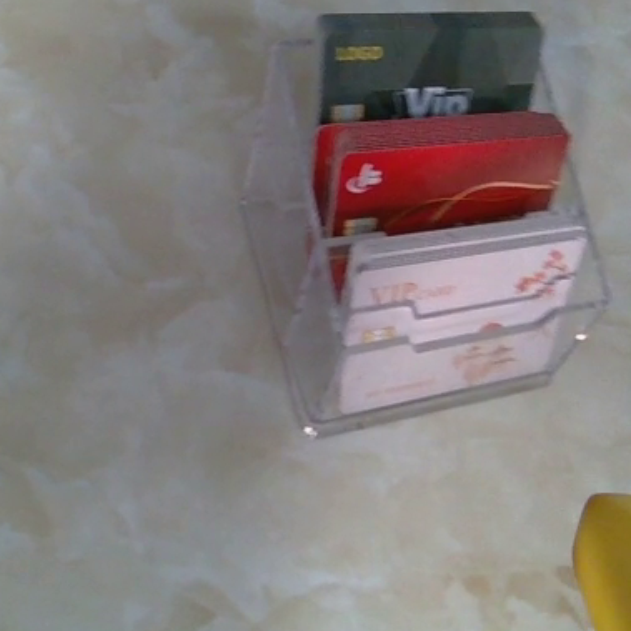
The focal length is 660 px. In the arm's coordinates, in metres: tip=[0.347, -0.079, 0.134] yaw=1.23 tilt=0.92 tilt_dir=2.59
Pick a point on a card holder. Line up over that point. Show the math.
Card holder: at (372, 362)
Going straight down, the gripper lands at: (143, 560)
Offset right in the picture: about 0.065 m
Offset up in the picture: about 0.059 m
Picture right, in the arm's axes = (cos(yaw), sin(yaw)) = (cos(1.23), sin(1.23)) = (0.334, 0.942)
Picture up, in the arm's axes = (-sin(yaw), cos(yaw)) = (-0.942, 0.334)
Move = offset right * picture right + offset up * picture up = 0.065 * (0.334, 0.942) + 0.059 * (-0.942, 0.334) = (-0.034, 0.081) m
New position = tip + move = (0.347, -0.079) + (-0.034, 0.081) = (0.313, 0.002) m
Length of the move = sqrt((-0.034)^2 + 0.081^2) = 0.088 m
Lined up already (within 0.02 m)? 0.088 >= 0.02, so no
